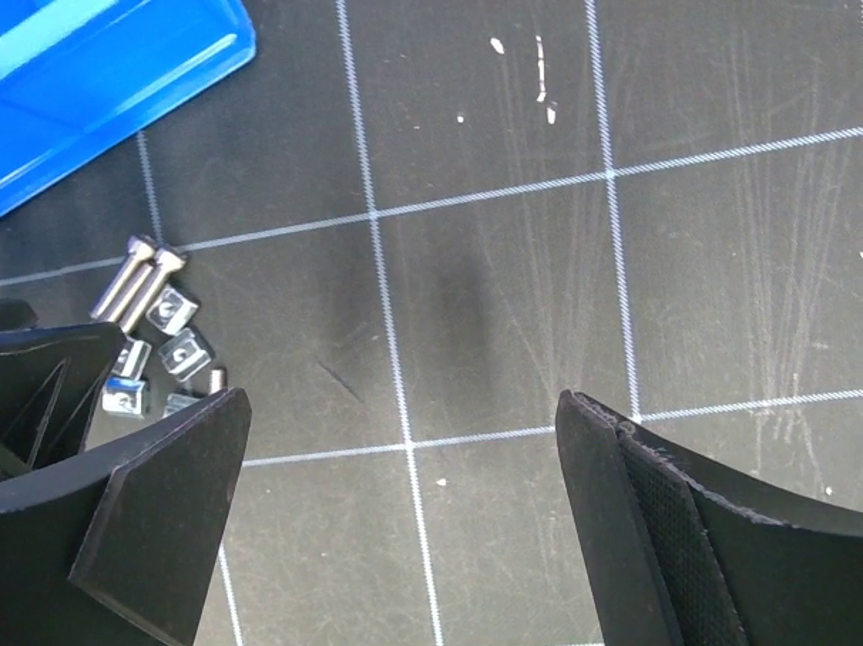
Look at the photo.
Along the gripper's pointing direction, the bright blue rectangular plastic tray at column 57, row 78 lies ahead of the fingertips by twelve centimetres.
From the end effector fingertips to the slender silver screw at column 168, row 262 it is seventeen centimetres.
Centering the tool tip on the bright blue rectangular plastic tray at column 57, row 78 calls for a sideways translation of thirteen centimetres left.
